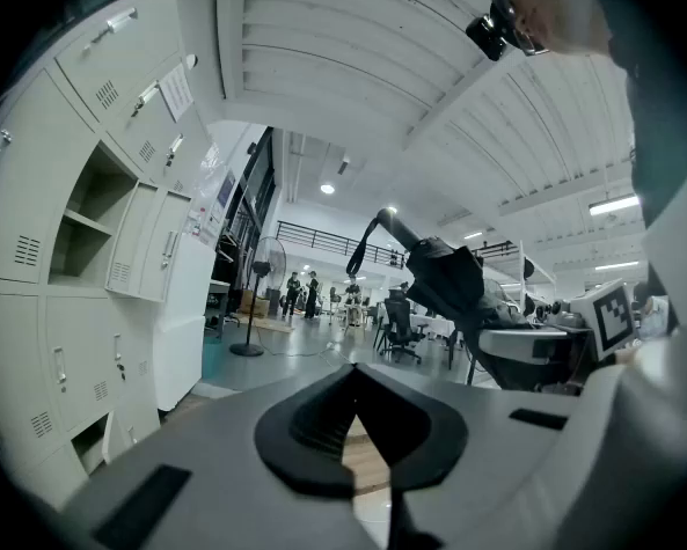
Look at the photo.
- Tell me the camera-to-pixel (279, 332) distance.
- 3.07 m
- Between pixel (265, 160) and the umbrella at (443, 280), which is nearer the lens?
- The umbrella at (443, 280)
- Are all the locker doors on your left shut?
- No, at least one of the locker doors is open.
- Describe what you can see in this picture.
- A wide-angle view over a gripper shows a large white-ceilinged workspace with grey lockers on the left, a standing fan, an office chair, cluttered desks and people in the background.
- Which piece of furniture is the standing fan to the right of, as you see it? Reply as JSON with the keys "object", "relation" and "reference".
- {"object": "standing fan", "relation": "to the right of", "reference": "lockers"}
